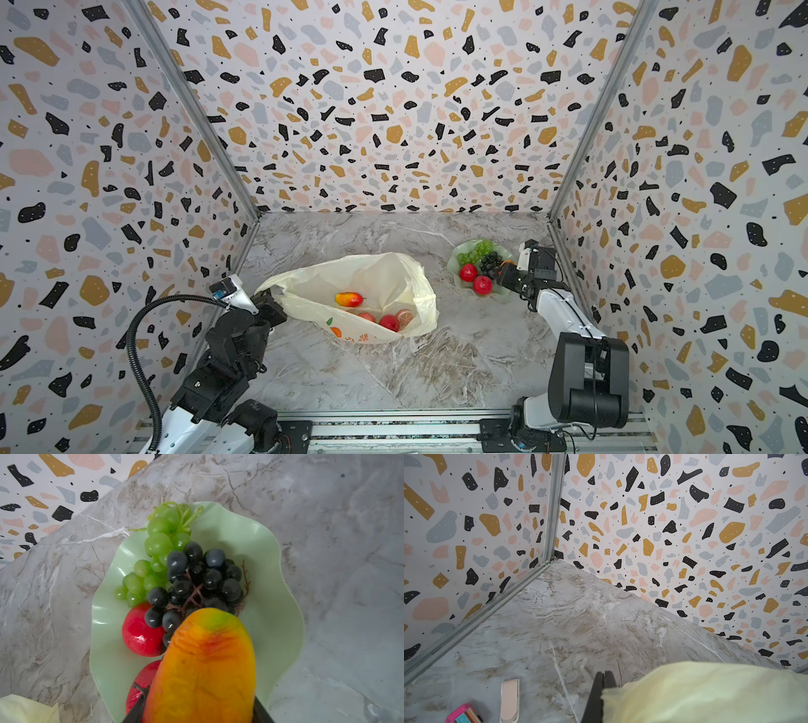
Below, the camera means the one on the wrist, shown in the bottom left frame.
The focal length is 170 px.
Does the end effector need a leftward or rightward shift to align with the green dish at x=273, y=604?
right
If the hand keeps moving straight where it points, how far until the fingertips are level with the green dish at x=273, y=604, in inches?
2.4 in
